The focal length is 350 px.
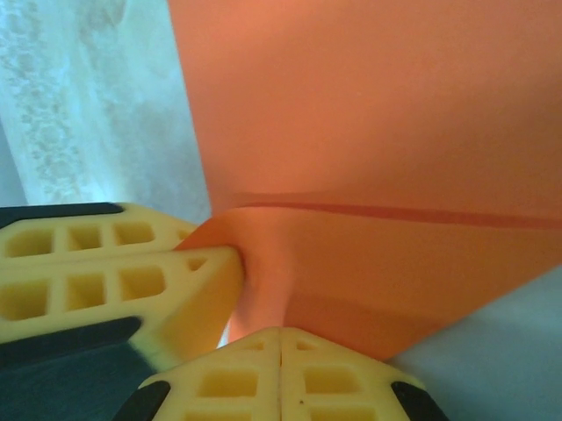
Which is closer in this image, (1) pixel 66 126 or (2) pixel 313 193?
(2) pixel 313 193

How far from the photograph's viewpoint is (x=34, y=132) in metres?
0.31

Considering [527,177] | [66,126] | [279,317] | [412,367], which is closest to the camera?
[527,177]

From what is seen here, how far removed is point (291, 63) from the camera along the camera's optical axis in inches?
2.89

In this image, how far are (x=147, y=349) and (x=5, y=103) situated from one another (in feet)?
1.56

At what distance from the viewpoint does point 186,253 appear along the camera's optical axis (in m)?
0.09

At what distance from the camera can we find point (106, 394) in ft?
0.21

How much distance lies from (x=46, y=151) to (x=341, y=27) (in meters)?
0.31

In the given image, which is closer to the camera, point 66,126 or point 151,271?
point 151,271

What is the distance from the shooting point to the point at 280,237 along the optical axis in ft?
0.28

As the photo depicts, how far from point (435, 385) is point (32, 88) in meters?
0.33

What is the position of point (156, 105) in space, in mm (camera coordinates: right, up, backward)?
(-44, 39, -122)

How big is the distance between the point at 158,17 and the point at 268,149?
6.1 centimetres

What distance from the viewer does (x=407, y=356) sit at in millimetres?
70

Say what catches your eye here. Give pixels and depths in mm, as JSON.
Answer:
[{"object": "orange paper", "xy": [378, 114], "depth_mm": 62}]

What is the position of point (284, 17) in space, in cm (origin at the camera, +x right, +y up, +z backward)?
(0.1, 4.1, -7.2)

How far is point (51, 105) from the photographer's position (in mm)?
237

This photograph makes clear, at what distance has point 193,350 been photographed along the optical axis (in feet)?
0.26
